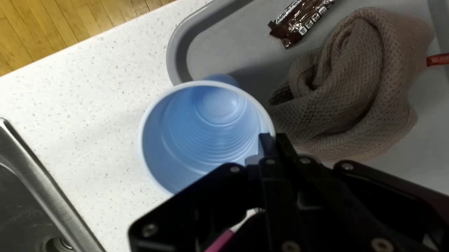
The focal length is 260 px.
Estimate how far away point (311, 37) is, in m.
0.289
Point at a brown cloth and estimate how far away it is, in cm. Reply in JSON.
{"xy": [350, 98], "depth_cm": 23.2}
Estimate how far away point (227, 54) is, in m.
0.297
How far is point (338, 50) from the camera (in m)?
0.266
